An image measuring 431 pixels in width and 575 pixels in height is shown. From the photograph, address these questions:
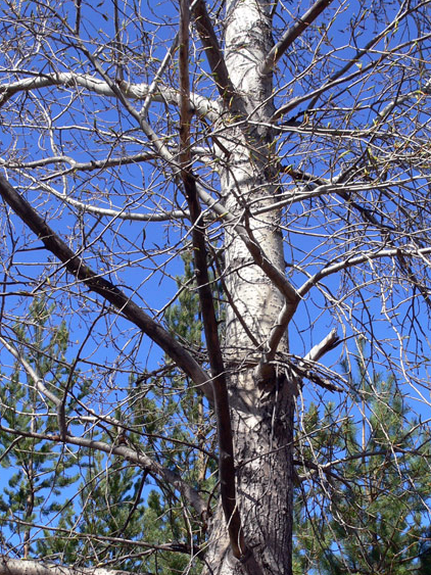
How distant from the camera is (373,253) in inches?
99.9

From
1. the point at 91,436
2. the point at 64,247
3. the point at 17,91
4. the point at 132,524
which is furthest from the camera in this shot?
the point at 132,524

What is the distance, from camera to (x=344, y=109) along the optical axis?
9.82 ft

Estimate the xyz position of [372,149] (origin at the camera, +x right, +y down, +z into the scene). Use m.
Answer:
(0.54, -0.47, 2.80)

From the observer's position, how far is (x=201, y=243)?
8.01ft

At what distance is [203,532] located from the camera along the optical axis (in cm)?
356

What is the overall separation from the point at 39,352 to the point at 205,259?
0.67m

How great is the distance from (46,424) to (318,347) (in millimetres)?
1647

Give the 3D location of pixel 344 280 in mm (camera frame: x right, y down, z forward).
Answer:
(529, -28, 3298)

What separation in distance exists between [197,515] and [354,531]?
690 mm

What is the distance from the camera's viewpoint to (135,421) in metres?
4.64

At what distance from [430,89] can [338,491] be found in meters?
1.55

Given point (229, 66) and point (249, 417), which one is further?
point (229, 66)

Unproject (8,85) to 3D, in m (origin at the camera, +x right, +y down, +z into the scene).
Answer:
(-0.85, -0.83, 3.49)

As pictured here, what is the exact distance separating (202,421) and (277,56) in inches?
67.1

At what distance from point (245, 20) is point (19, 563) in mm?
2614

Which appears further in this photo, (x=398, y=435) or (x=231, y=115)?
(x=398, y=435)

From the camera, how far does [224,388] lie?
2.63m

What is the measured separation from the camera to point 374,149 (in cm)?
283

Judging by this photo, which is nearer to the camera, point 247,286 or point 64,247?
point 64,247

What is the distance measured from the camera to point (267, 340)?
307cm

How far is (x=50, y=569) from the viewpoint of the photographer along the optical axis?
2953 millimetres

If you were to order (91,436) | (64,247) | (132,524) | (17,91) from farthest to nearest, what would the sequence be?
(132,524), (17,91), (91,436), (64,247)
